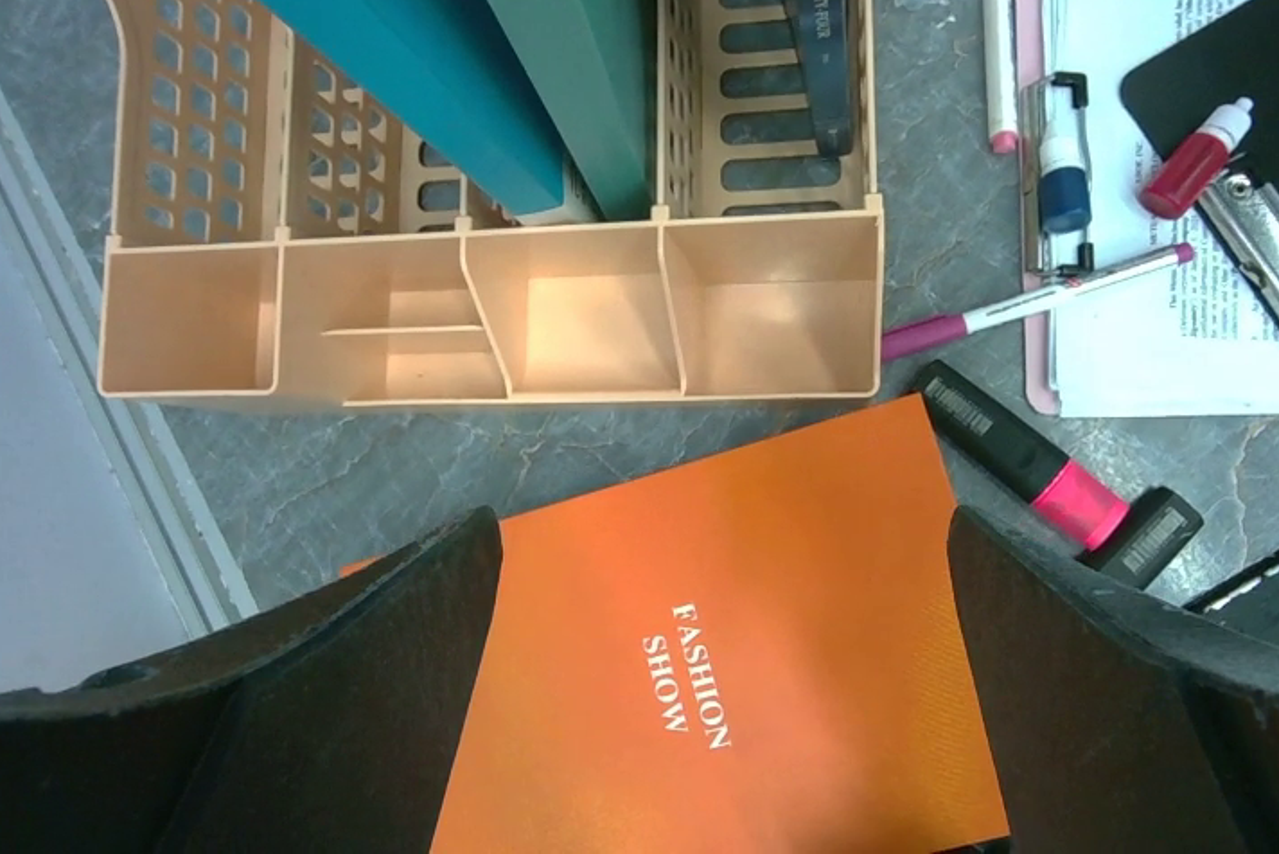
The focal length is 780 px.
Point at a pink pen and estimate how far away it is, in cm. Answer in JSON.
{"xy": [908, 340], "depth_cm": 35.5}
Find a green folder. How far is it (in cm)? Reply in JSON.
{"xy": [579, 35], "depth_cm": 20.4}
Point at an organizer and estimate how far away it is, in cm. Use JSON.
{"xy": [326, 279], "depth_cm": 33.7}
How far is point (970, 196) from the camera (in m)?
0.37
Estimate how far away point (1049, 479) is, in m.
0.34
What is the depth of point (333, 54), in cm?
18.8
